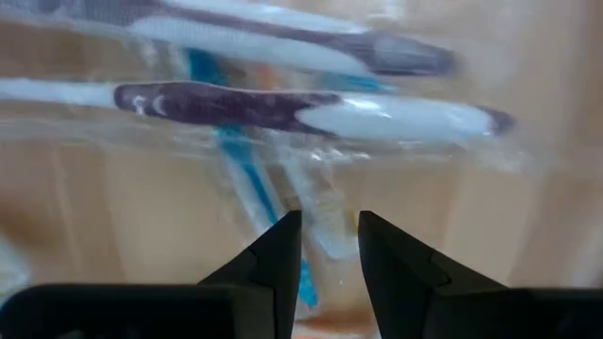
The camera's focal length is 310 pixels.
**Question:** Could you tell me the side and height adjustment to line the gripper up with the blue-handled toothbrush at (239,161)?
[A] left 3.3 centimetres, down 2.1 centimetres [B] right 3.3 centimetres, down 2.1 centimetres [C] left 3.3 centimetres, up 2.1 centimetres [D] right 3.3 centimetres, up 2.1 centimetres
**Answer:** C

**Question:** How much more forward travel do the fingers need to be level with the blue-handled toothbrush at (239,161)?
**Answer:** 0.7 centimetres

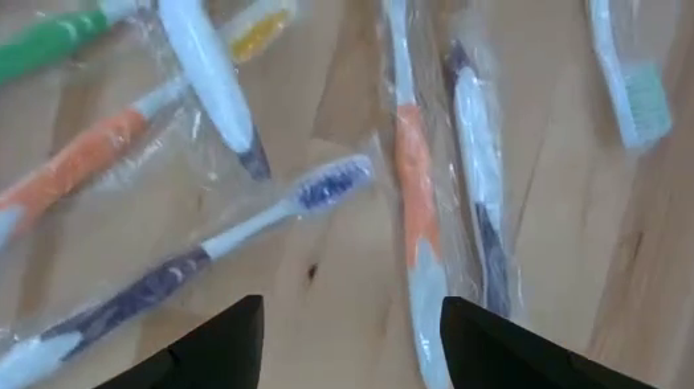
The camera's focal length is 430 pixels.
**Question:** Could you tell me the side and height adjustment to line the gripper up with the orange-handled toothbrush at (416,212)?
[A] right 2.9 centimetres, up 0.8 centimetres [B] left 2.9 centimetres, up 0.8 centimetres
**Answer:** A

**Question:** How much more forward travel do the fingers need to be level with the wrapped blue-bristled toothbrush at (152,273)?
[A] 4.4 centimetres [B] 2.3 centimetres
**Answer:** A

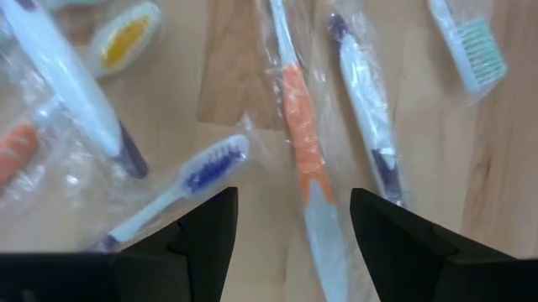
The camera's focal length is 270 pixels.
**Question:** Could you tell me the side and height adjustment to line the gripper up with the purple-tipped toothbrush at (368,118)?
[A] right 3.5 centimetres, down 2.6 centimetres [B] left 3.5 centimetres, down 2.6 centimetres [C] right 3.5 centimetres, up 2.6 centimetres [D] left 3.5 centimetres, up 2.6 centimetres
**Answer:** C

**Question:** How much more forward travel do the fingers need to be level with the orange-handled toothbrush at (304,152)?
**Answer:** 1.9 centimetres

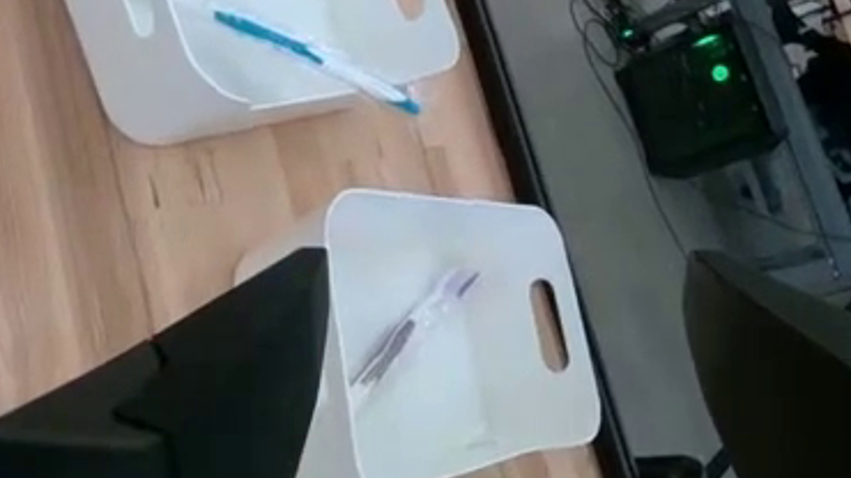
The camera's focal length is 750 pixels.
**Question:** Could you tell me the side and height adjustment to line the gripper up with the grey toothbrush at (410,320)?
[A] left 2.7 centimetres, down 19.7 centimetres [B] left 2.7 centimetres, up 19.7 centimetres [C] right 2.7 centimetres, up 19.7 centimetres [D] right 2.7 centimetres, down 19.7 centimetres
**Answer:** A

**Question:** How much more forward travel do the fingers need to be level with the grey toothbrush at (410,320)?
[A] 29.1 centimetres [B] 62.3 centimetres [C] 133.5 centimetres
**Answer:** A

